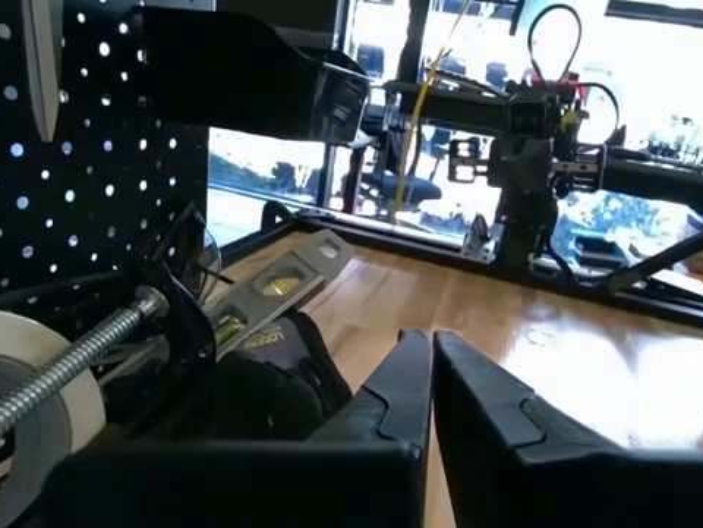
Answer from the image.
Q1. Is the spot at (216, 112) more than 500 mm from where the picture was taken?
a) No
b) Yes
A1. a

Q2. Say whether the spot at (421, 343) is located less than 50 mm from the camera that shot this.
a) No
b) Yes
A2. a

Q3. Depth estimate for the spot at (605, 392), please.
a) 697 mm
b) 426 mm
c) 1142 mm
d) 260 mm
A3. b

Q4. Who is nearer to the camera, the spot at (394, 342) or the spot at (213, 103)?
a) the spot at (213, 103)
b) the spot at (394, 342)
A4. a

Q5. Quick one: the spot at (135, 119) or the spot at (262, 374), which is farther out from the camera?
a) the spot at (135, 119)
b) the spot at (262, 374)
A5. a

